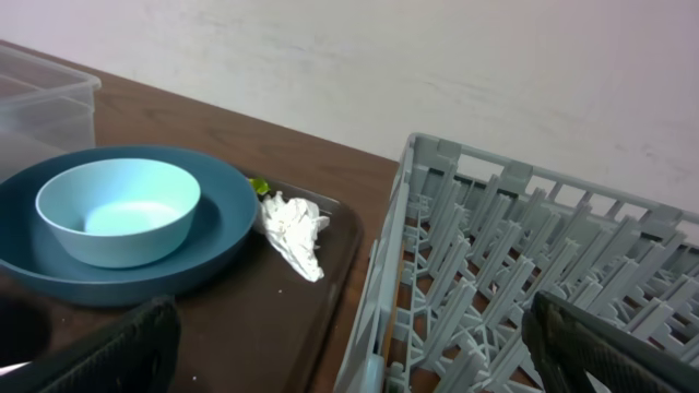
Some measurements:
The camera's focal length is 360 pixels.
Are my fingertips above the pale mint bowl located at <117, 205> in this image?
No.
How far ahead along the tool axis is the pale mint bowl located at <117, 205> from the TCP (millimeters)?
233 mm.
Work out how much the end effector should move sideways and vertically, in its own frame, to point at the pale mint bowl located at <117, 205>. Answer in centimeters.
Left 22.4 cm, down 8.1 cm.
